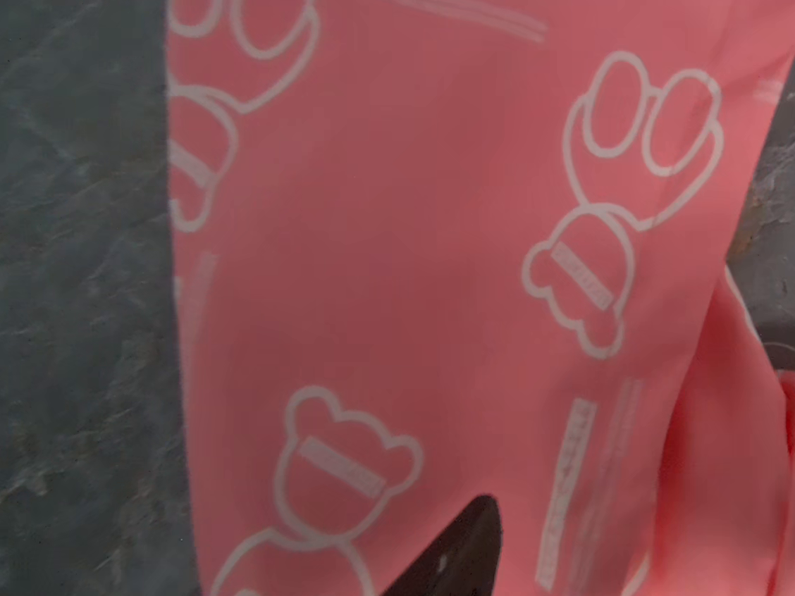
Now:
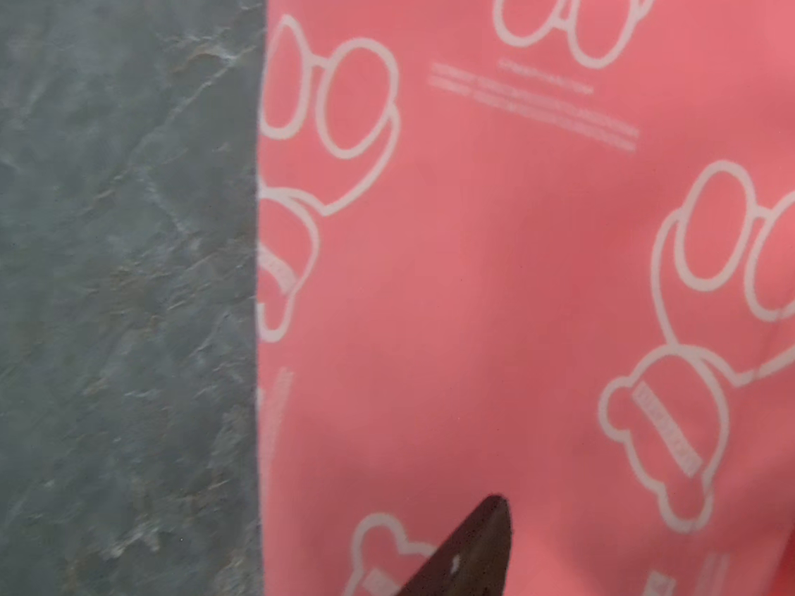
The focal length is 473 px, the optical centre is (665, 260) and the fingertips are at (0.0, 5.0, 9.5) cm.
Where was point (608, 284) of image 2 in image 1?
[526, 165]
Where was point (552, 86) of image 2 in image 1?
out of view
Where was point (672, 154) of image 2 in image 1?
[576, 46]
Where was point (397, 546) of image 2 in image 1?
[333, 415]
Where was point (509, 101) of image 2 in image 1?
[426, 2]
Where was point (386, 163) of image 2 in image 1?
[305, 64]
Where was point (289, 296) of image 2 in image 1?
[207, 189]
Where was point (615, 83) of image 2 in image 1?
out of view
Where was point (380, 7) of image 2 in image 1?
out of view
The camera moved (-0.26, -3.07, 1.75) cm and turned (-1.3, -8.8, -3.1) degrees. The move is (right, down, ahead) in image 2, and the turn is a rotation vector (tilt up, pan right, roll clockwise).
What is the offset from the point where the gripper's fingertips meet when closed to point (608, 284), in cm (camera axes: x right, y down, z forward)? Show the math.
In image 1: (526, 165)
Lens distortion: small
Corrected for the turn = (526, 165) rotated by (1.3, 8.8, 3.1) degrees = (607, 152)
Disparity in y = 152 - 284 = -132 px
Pixels from centre = 152 - 260 = -108 px
Depth = (focal length · move down - pixels from centre · move ahead) / disparity = (473 · (-3.07) - (-108) · 1.75) / (-132) = (-1452.11 - (-189)) / (-132) = -1263.11 / (-132) = 9.6 cm
Right of the camera = (x - centre x) · depth / focal length = (608 - 665) · 9.6 / 473 = -1.2 cm
Down from the camera = (y - centre y) · depth / focal length = (284 - 260) · 9.6 / 473 = 0.5 cm
Offset = (right, down, depth) - fingertips = (-1.2, 0.5, 9.6) - (0.0, 5.0, 9.5) = (-1.2, -4.5, 0.1) cm
Would closing now pinch that exact spot? no
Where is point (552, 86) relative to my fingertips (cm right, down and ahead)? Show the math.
In image 1: out of view, so can't triangulate
Depth by eye ≈ 10.1 cm
Right of the camera ≈ -2.4 cm
Down from the camera ≈ -3.5 cm
Offset = (right, down, depth) - fingertips = (-2.4, -3.5, 10.1) - (0.0, 5.0, 9.5) = (-2.4, -8.5, 0.6) cm
Would closing now pinch that exact spot? no
